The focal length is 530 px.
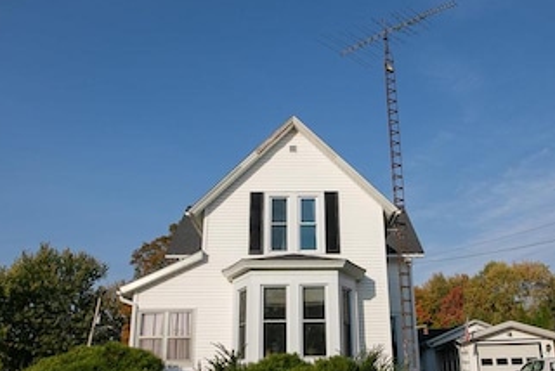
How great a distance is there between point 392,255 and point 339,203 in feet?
11.2

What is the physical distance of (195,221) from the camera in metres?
18.1

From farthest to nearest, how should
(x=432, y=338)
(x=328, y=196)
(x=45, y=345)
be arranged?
(x=45, y=345) → (x=432, y=338) → (x=328, y=196)

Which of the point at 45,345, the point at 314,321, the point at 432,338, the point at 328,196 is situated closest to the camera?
the point at 314,321

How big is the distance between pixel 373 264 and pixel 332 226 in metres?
1.87

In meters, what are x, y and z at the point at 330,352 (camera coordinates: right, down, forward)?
(1.53, 4.79, 14.62)

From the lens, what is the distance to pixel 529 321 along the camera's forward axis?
135ft

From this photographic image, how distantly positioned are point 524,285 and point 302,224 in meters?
54.4

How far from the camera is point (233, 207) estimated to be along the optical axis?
17.6 metres

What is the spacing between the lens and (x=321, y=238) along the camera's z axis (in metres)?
17.1

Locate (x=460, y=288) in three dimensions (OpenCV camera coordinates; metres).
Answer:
(23.41, 13.29, 64.68)

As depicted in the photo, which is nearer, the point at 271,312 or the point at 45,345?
the point at 271,312

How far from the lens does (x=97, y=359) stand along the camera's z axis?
42.3 ft

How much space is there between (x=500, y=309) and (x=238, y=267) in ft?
175

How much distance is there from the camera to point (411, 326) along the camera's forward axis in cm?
1807

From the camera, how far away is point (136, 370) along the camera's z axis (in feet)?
42.1

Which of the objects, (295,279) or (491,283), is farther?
(491,283)

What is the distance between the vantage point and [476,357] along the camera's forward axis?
25.1 metres

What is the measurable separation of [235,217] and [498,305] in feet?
173

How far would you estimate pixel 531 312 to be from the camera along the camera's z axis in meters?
55.7

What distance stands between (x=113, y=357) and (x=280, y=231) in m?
6.56

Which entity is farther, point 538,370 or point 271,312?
point 538,370

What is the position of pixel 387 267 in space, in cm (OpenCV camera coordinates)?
(400, 301, 1851)
